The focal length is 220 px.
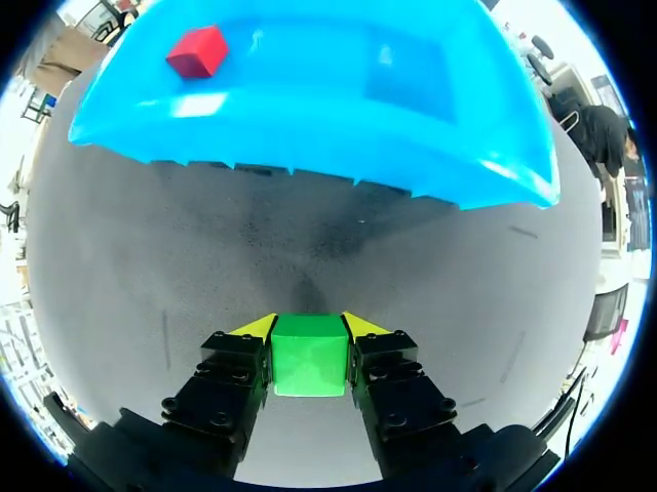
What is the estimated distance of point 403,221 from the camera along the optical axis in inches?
4.56

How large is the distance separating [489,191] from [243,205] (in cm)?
12.3

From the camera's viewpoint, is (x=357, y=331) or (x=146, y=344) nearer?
(x=357, y=331)

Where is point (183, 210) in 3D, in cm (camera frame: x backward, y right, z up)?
(-11.6, -8.3, 1.8)

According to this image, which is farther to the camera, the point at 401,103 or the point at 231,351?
the point at 401,103

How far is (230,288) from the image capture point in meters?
0.117

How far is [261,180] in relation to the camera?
115 mm

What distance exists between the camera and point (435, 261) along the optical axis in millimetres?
116

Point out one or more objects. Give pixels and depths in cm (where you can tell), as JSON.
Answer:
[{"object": "red cube", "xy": [197, 52]}, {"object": "green cube", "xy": [306, 354], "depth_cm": 7.8}]

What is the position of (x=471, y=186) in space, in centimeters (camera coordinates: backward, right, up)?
(-7.2, 6.4, 2.2)

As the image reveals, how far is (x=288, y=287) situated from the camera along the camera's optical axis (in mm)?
117

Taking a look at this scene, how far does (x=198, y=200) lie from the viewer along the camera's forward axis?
11.6cm

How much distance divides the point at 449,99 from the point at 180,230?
0.669 ft

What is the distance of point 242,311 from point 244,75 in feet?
0.507

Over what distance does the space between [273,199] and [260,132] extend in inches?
2.15

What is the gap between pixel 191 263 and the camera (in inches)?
4.59

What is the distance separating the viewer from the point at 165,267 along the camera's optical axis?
0.117 m
